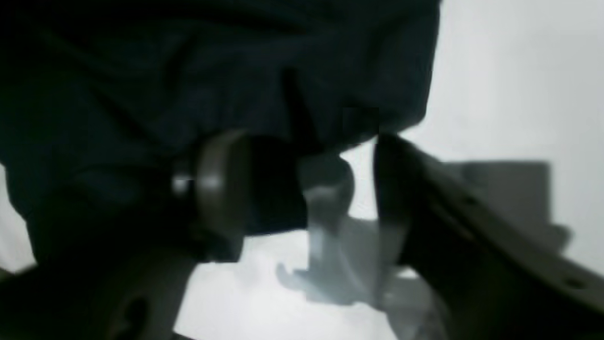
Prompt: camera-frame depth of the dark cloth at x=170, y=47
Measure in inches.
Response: 6.2

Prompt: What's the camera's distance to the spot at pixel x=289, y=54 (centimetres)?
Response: 14.0

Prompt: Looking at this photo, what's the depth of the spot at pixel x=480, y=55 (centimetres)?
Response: 13.5

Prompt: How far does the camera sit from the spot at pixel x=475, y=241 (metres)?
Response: 0.064

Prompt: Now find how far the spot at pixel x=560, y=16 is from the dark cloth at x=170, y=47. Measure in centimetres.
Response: 17.7

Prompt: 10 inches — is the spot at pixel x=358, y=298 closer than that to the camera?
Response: yes

